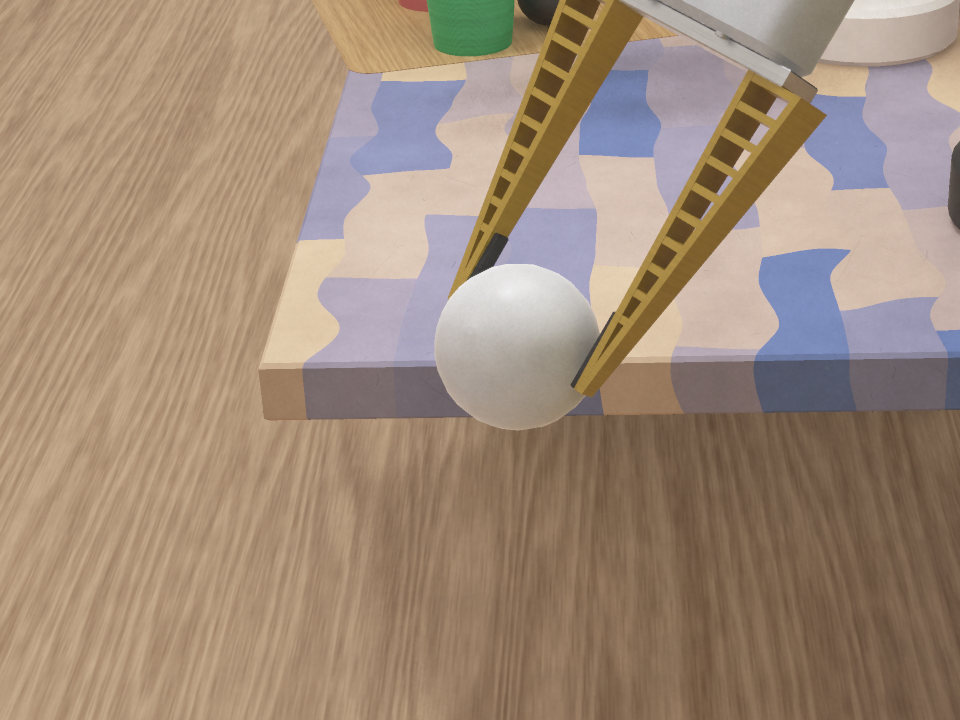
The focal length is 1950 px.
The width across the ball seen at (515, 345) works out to 50 mm.
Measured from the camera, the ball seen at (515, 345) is 636 mm away.
